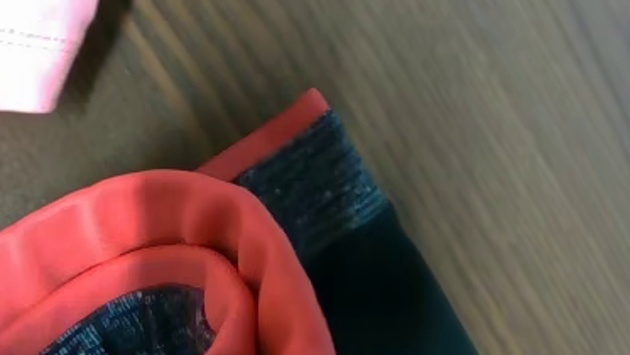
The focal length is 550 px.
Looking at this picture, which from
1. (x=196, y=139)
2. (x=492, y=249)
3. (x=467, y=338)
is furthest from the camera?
(x=492, y=249)

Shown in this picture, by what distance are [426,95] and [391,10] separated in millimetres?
37

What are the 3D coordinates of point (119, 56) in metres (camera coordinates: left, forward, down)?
(0.062, 0.170, -0.038)

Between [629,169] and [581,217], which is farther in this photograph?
[629,169]

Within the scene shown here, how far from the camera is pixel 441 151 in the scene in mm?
232

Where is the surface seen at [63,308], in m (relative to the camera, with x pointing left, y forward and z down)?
(0.059, 0.122, 0.031)

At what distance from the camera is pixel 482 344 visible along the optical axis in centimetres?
22.2

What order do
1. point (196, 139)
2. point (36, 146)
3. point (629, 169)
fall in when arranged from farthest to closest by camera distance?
point (629, 169) > point (196, 139) > point (36, 146)

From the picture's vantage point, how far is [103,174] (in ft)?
0.526

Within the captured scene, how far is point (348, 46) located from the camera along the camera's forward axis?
0.720 feet

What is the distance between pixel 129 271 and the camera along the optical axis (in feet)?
0.410

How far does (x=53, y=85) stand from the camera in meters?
0.129

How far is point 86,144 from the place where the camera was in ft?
0.523

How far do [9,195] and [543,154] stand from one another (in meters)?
0.224

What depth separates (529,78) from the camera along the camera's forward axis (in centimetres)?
27.0

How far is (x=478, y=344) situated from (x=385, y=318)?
1.91 inches

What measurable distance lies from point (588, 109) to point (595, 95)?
1.1 centimetres

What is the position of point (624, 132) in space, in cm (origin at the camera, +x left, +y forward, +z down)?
(-15.7, 29.9, -2.2)

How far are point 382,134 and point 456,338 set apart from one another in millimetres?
83

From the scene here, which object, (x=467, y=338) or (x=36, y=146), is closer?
(x=36, y=146)

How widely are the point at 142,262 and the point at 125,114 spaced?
6.1 centimetres

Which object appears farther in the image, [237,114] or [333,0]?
[333,0]

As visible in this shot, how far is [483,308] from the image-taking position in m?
0.227
